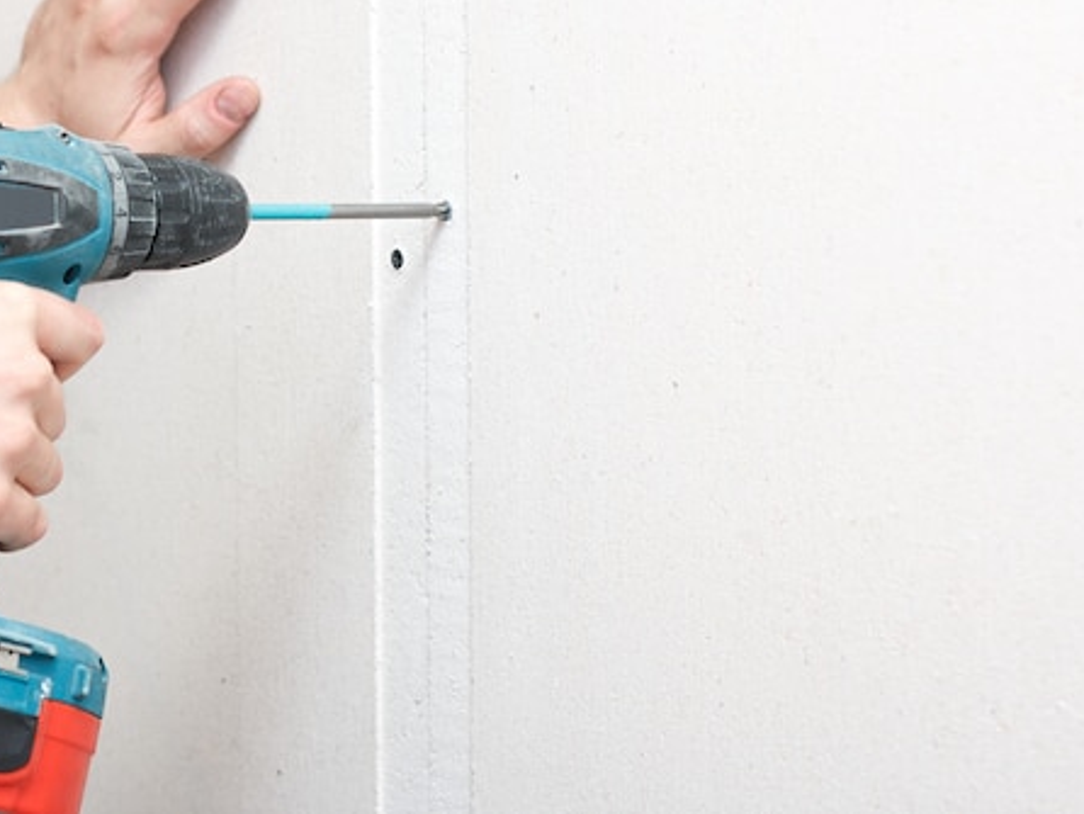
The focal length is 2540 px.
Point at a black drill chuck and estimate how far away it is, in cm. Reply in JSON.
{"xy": [176, 212], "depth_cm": 101.7}
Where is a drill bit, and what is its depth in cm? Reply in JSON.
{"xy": [351, 210], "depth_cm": 106.6}
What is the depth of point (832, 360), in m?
0.94
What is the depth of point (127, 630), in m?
1.24
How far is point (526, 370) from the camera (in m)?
1.06
